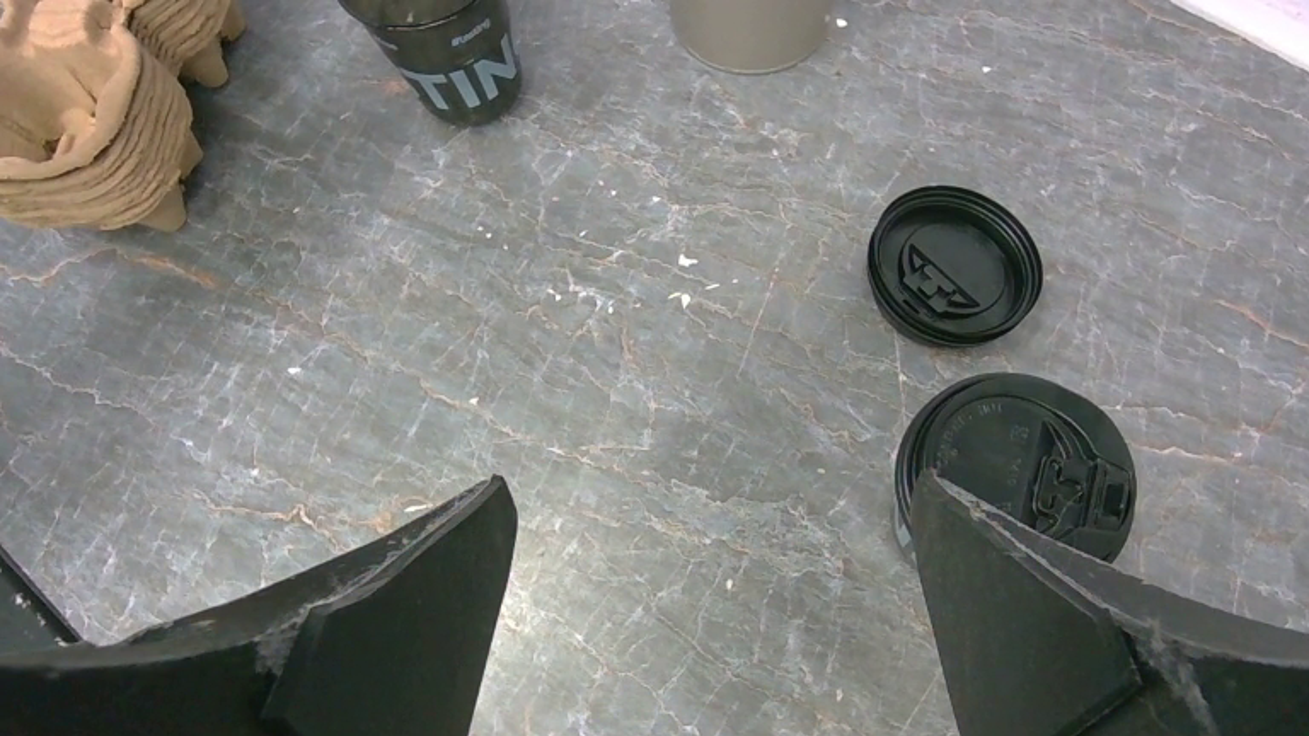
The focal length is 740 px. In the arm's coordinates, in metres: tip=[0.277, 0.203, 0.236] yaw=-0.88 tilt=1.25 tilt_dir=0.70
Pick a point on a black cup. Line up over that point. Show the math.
Black cup: pixel (444, 38)
Where the gripper would land: (723, 609)
Gap right in the image ≈ -0.143 m
Gap up in the image ≈ 0.277 m
Image right, in the arm's axes = (cos(yaw), sin(yaw)) = (cos(-0.88), sin(-0.88)) = (0.637, -0.771)
Image up, in the arm's axes = (-sin(yaw), cos(yaw)) = (0.771, 0.637)
Move = gap right · image right + gap up · image up = -0.143 · (0.637, -0.771) + 0.277 · (0.771, 0.637) = (0.122, 0.287) m
Goal = tip + move = (0.277, 0.203) + (0.122, 0.287) = (0.399, 0.490) m
Distance to move = √(0.122² + 0.287²) = 0.312 m
Lined up to begin with (within 0.02 m)? 0.312 ≥ 0.02, so no
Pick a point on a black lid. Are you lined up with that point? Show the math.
Black lid: pixel (955, 268)
Where the gripper would land: (723, 609)
Gap right in the image ≈ 0.127 m
Gap up in the image ≈ 0.178 m
Image right, in the arm's axes = (cos(yaw), sin(yaw)) = (cos(-0.88), sin(-0.88)) = (0.637, -0.771)
Image up, in the arm's axes = (-sin(yaw), cos(yaw)) = (0.771, 0.637)
Move = gap right · image right + gap up · image up = 0.127 · (0.637, -0.771) + 0.178 · (0.771, 0.637) = (0.218, 0.015) m
Goal = tip + move = (0.277, 0.203) + (0.218, 0.015) = (0.495, 0.218) m
Distance to move = √(0.218² + 0.015²) = 0.219 m
Lined up (within 0.02 m)? 0.219 ≥ 0.02, so no
